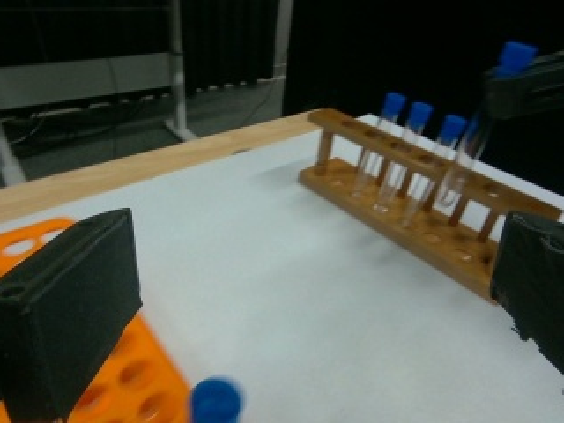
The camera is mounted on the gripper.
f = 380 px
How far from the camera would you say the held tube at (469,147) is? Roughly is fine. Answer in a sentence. The z-distance from the camera to the held tube at (469,147) is 27 centimeters.
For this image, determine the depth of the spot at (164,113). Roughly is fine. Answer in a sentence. The depth of the spot at (164,113) is 212 centimeters.
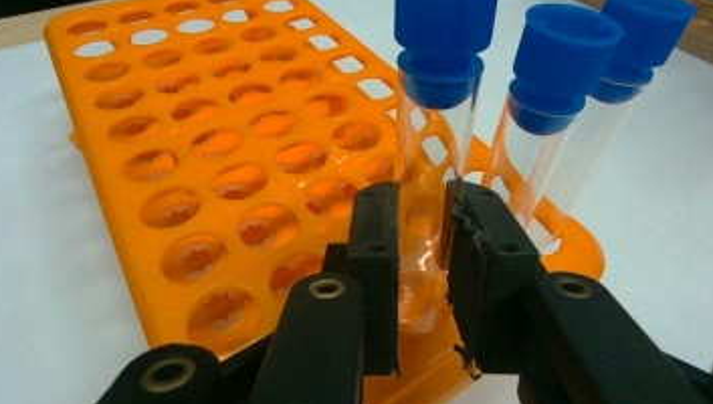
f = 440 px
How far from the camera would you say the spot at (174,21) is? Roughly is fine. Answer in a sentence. The z-distance from the camera to the spot at (174,21) is 22 centimeters.
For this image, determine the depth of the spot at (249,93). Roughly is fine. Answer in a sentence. The depth of the spot at (249,93) is 19 centimeters.
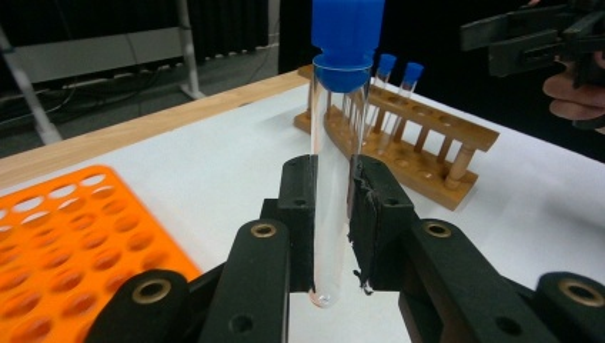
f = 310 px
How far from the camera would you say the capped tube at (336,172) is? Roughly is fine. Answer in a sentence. The z-distance from the camera to the capped tube at (336,172) is 8 centimeters.
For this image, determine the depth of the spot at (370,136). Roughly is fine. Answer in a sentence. The depth of the spot at (370,136) is 42 centimeters.
